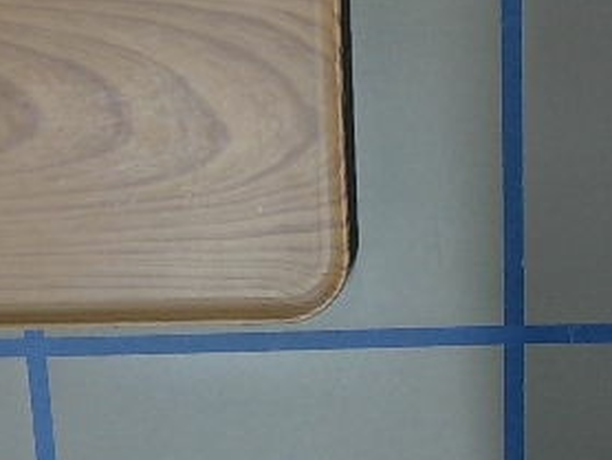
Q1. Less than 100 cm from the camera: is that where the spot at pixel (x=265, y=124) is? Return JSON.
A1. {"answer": true}

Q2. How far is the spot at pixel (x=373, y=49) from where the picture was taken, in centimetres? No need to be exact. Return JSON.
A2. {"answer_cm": 48}

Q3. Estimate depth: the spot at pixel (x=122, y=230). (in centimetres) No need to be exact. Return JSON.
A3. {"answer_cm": 52}

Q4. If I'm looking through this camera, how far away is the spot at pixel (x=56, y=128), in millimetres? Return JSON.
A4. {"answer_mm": 507}

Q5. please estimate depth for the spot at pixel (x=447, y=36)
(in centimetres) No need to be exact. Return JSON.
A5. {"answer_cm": 48}

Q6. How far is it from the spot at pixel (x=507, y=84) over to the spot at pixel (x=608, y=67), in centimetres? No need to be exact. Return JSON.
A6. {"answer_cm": 5}

